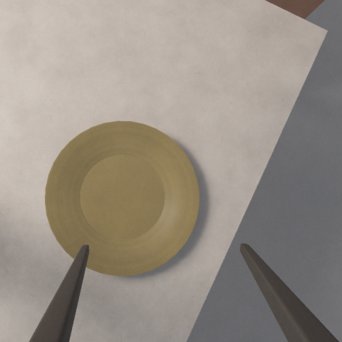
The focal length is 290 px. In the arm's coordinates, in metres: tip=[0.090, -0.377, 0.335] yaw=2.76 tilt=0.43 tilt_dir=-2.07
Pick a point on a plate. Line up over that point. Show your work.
Plate: pixel (122, 197)
Spot straight below the gripper: (132, 206)
Error right in the picture ~ -0.013 m
Error up in the picture ~ 0.013 m
Picture right, in the arm's axes = (cos(yaw), sin(yaw)) = (cos(2.76), sin(2.76)) = (-0.928, 0.372)
Picture up, in the arm's axes = (-sin(yaw), cos(yaw)) = (-0.372, -0.928)
Move = error right * picture right + error up * picture up = -0.013 * (-0.928, 0.372) + 0.013 * (-0.372, -0.928) = (0.007, -0.017) m
Target = tip + move = (0.090, -0.377) + (0.007, -0.017) = (0.097, -0.394) m
Length of the move = sqrt(0.007**2 + (-0.017)**2) = 0.018 m
Lined up before moving (within 0.02 m)? 0.018 < 0.02, so yes
